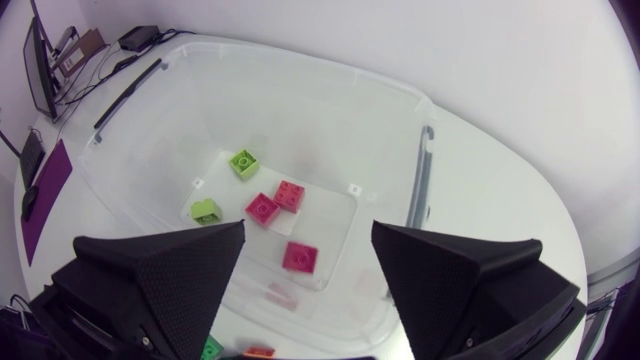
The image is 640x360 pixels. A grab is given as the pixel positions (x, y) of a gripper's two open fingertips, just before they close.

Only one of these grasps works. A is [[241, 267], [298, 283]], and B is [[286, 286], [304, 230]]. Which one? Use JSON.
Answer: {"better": "B", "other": "misses"}

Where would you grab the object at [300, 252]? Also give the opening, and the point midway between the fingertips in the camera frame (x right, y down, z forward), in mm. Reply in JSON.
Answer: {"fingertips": [[277, 253], [324, 265]], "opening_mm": 58, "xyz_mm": [-12, 110, 258]}

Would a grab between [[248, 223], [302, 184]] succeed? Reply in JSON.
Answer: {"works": false, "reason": "blocked"}

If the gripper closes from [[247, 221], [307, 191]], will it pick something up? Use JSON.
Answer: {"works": false, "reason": "blocked"}

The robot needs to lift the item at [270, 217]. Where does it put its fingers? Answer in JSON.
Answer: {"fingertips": [[262, 187], [285, 230]]}

